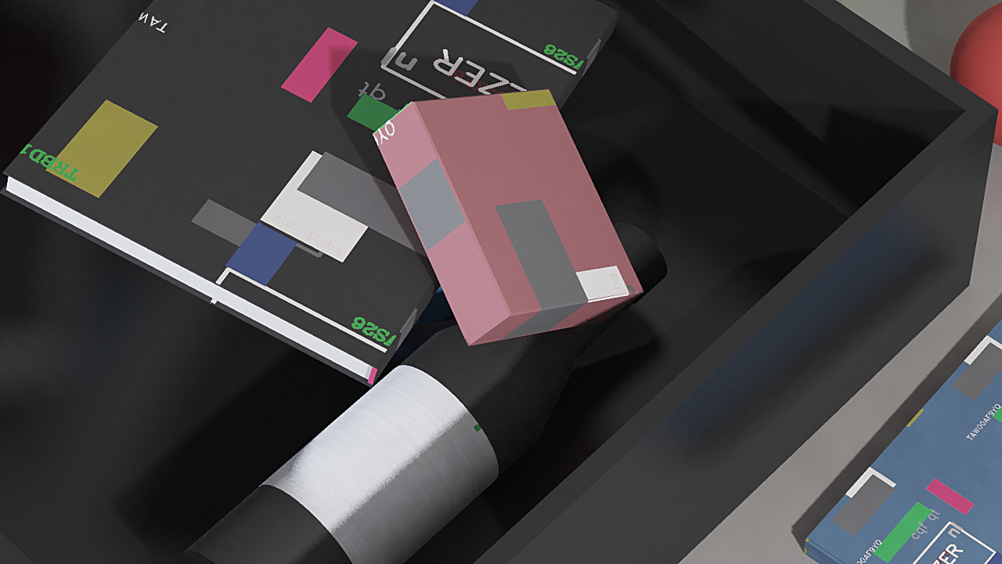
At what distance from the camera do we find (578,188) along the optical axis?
1.153 metres

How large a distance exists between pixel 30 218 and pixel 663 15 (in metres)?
0.290

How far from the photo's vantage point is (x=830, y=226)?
1.252 metres

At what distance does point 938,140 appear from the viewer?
1129 mm

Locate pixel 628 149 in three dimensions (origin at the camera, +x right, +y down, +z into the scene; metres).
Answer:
(0.056, -0.058, 1.280)

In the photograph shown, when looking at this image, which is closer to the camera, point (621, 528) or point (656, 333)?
point (621, 528)

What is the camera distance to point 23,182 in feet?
3.628

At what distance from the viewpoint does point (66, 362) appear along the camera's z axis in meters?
1.226

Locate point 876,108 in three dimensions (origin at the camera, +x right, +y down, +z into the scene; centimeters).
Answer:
(15.3, -7.1, 118.3)

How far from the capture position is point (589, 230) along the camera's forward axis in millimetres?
1145

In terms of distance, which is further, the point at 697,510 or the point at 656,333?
the point at 656,333

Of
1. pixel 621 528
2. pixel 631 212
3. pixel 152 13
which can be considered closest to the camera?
pixel 621 528

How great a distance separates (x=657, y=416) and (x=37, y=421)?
29.0cm

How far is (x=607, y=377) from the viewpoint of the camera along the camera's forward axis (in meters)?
1.212

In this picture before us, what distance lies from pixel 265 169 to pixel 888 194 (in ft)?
0.794

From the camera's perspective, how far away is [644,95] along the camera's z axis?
129.7 cm

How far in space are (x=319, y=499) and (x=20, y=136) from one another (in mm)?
276
